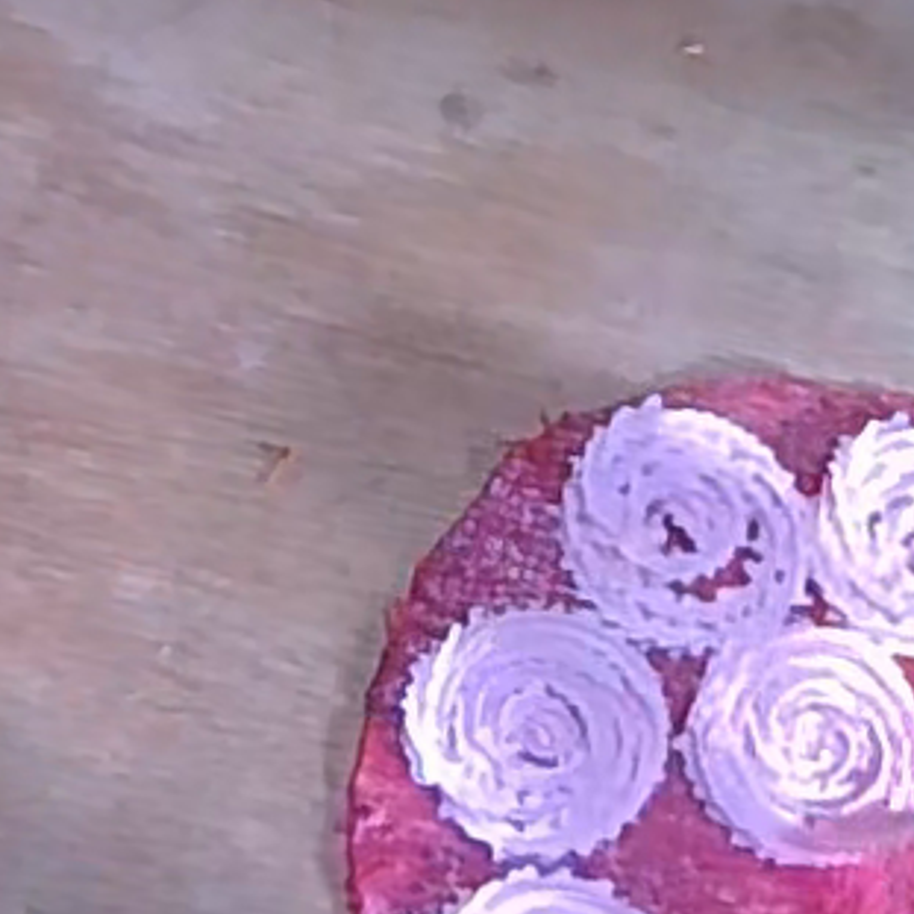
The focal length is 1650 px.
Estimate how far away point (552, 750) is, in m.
0.506
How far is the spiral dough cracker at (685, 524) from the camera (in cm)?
54.1
